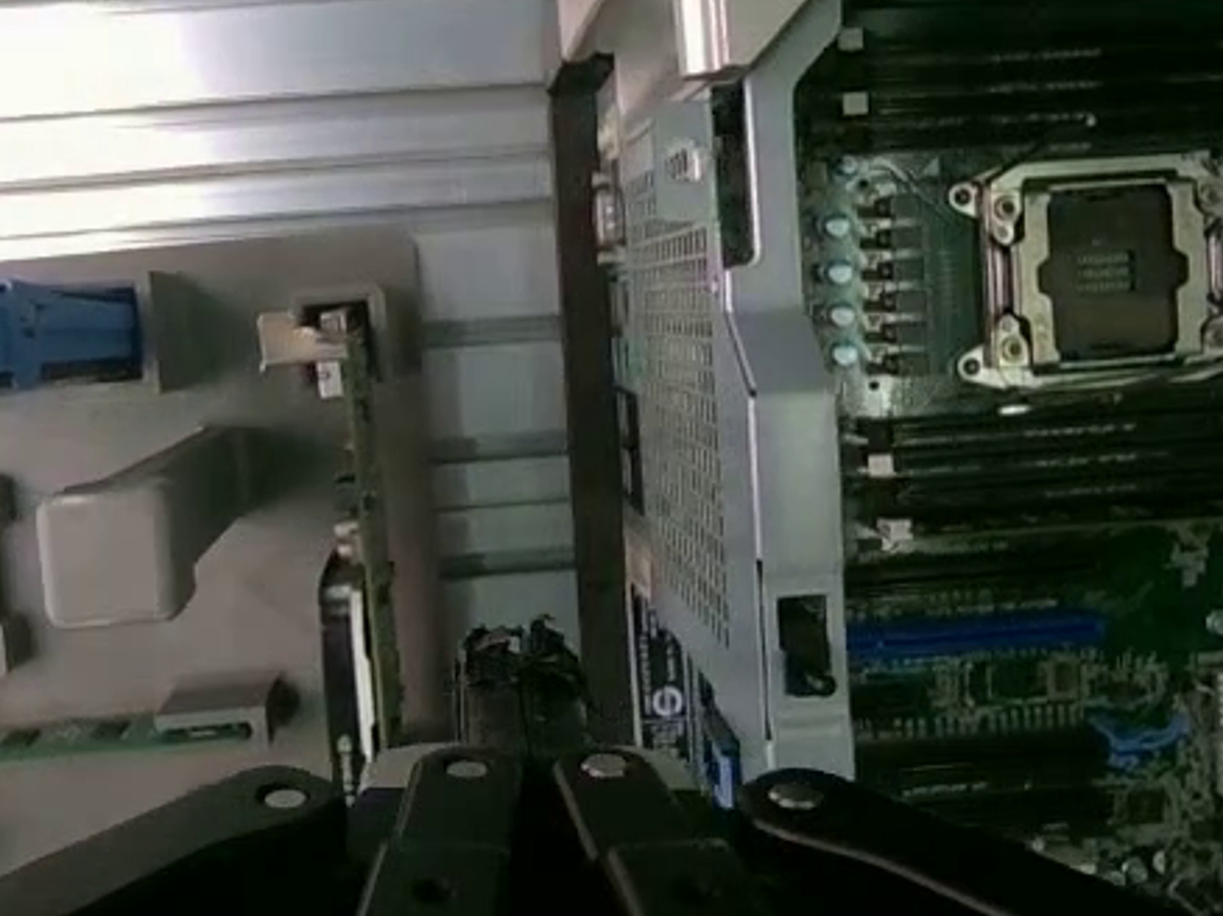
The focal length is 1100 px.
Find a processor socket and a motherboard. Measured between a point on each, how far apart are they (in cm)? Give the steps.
Processor socket: pixel (1109, 252), depth ≈ 36.1 cm
Motherboard: pixel (1084, 205), depth ≈ 36.0 cm
Difference in the image plane ≈ 1.8 cm
Depth difference = 36.1 - 36.0 = 0.1 cm
Distance = sqrt(difference in the image plane^2 + depth difference^2) = sqrt(1.8^2 + 0.1^2) = 1.8 cm
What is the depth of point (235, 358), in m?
0.369
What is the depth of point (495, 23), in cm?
37.2
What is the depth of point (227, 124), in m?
0.372
